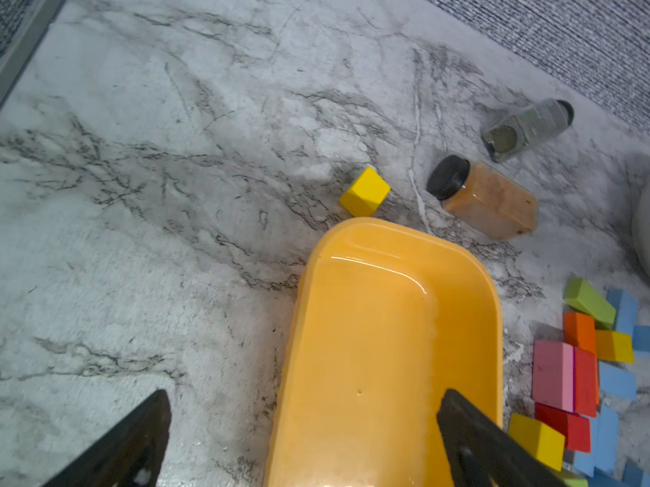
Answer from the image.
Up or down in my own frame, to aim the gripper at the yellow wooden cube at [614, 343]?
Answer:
down
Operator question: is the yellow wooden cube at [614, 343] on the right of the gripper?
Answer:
yes
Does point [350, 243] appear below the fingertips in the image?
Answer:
no
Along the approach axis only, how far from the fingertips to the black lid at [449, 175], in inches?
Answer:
approximately 8.1 inches
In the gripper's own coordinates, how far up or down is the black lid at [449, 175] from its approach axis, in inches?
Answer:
1.1 inches up
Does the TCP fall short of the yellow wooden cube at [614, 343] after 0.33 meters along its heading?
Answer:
no
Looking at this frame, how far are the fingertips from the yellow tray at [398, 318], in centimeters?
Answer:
approximately 18.6 centimeters
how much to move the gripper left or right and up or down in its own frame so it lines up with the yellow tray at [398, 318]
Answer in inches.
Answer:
3.7 inches to the right, 3.3 inches down
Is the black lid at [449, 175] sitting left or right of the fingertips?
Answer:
right
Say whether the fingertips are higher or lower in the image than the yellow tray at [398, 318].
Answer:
lower
